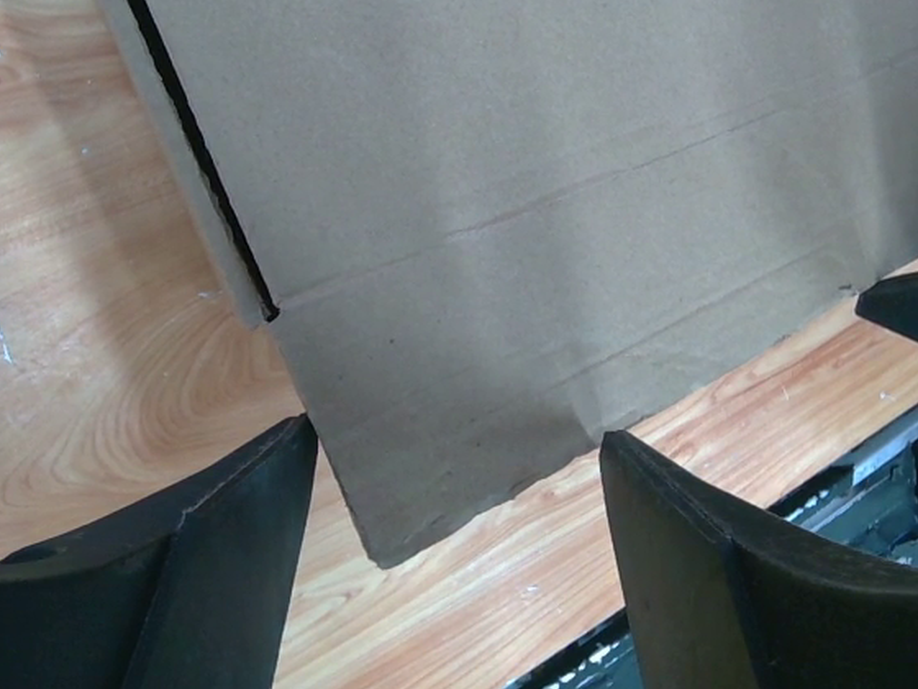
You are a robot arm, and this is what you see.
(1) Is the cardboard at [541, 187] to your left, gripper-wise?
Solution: No.
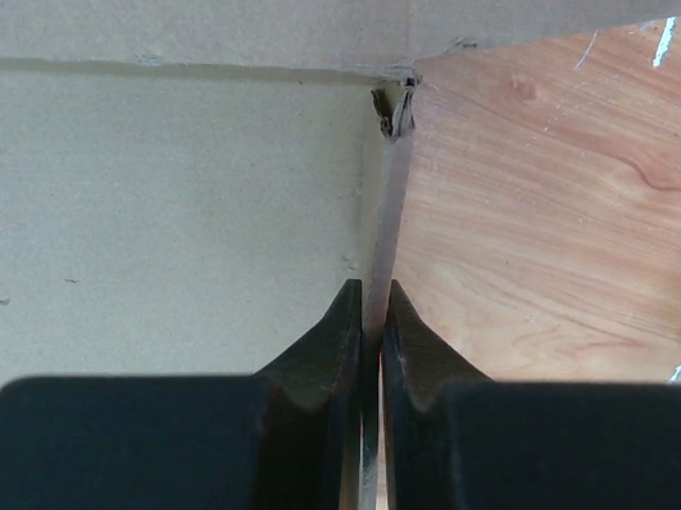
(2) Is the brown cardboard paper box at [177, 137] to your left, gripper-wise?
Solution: Yes.
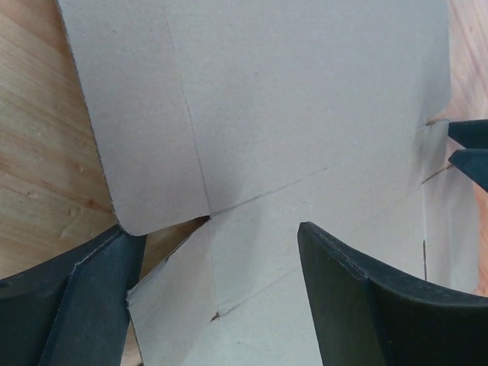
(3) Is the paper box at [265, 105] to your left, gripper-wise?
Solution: No.
